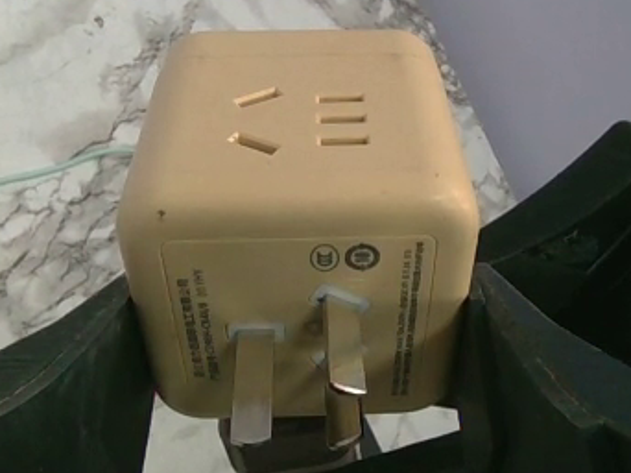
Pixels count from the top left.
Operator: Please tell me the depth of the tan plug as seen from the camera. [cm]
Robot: About 10.7 cm.
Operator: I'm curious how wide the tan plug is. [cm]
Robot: About 5.4 cm.
